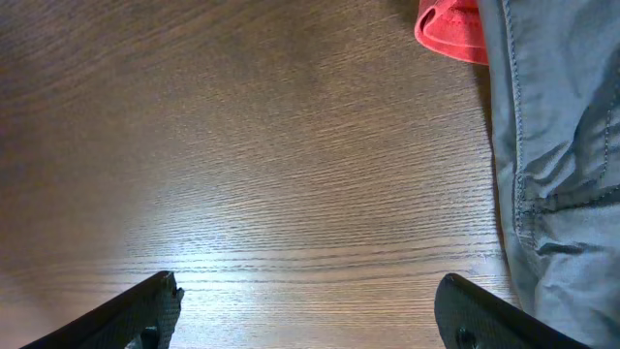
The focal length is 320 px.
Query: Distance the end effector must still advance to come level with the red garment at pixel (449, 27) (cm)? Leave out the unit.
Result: 7.8
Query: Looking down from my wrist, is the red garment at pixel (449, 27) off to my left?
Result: no
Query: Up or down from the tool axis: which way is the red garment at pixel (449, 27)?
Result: up
